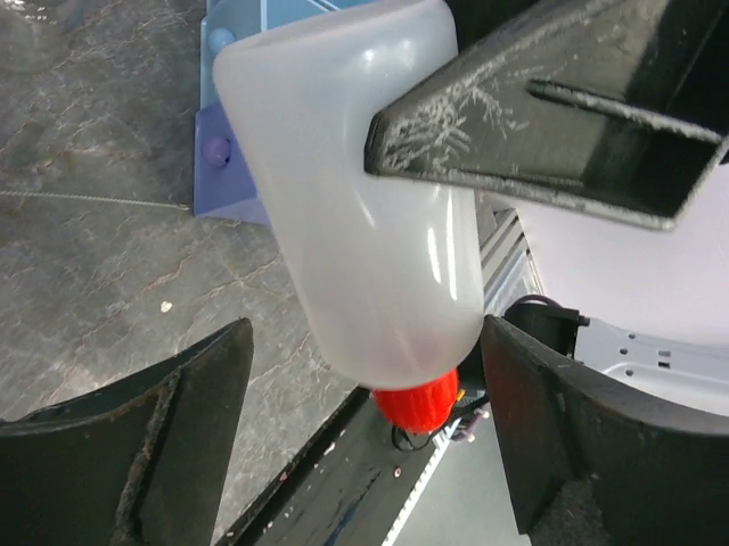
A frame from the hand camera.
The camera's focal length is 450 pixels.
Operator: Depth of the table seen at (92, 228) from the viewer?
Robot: 25.3cm.
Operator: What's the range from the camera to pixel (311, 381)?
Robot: 36.1cm.
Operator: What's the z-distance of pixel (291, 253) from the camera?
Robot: 11.9cm.
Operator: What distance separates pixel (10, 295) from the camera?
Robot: 22.2cm.
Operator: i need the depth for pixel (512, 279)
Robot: 64.5cm.
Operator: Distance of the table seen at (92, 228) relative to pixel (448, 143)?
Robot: 23.7cm.
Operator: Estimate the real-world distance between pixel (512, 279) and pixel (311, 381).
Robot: 38.8cm.
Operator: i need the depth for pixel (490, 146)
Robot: 9.8cm.
